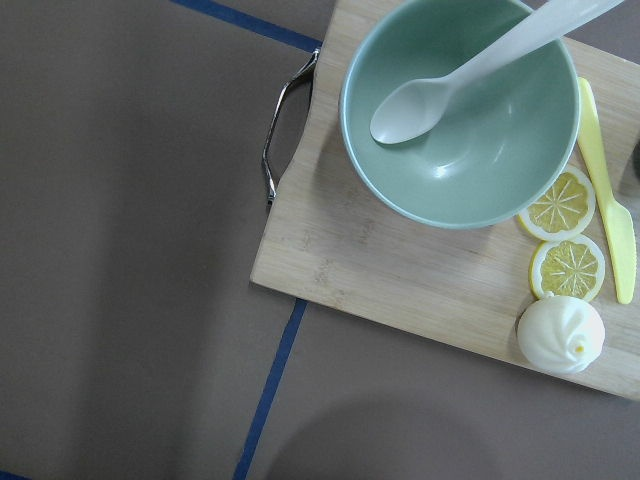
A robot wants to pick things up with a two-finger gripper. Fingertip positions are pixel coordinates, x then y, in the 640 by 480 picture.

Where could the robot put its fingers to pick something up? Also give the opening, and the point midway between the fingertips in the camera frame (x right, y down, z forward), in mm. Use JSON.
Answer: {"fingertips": [[524, 376], [581, 283]], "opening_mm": 81, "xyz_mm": [173, 69, 344]}

